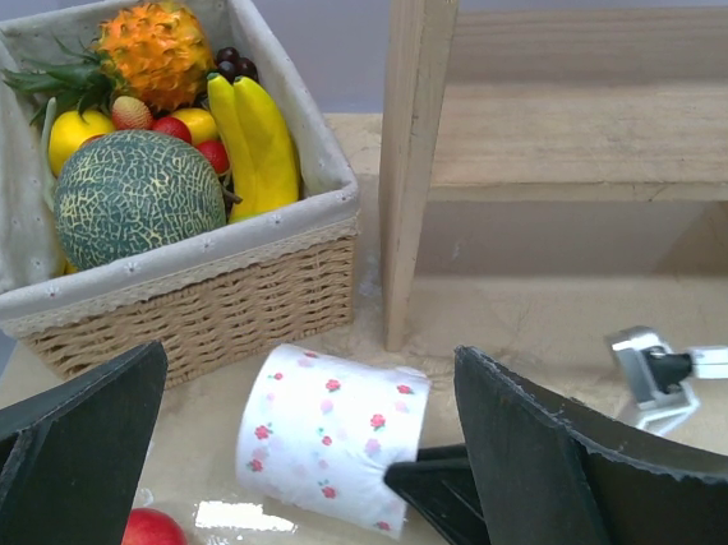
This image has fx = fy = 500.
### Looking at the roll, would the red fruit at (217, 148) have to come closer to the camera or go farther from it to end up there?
closer

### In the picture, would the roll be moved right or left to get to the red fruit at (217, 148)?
left

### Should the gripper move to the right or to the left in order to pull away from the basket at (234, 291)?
right

